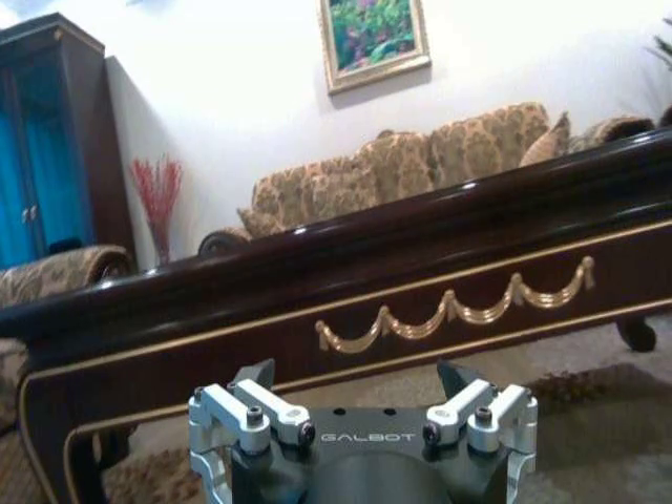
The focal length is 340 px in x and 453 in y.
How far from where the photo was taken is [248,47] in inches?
105.94

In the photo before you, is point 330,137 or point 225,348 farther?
point 330,137

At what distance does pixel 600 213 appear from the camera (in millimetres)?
525

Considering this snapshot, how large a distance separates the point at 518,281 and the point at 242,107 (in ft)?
8.473

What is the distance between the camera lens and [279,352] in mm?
597

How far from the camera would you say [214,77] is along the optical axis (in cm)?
273.1

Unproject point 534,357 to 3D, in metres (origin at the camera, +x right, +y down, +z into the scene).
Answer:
(0.759, 0.291, 1.305)

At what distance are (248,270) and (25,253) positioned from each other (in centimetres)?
292.9

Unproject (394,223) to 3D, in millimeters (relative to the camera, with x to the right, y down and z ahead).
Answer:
(90, -41, 548)

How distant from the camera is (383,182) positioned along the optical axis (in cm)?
228.9

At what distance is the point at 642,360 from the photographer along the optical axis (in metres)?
1.101

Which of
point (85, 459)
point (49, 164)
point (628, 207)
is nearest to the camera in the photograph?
point (628, 207)

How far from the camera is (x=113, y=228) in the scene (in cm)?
266.5

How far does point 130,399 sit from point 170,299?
168 millimetres

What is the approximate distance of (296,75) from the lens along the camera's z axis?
8.707 feet

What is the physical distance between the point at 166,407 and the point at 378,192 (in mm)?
1824

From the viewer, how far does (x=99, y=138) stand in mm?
2634

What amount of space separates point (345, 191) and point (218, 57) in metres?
1.450

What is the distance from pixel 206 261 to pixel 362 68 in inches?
91.42

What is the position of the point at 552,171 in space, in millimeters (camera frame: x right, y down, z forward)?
(324, -97, 511)

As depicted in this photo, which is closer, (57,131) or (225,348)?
(225,348)

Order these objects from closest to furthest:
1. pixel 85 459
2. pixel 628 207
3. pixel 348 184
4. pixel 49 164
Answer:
pixel 628 207 → pixel 85 459 → pixel 348 184 → pixel 49 164

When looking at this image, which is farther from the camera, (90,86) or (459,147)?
(90,86)
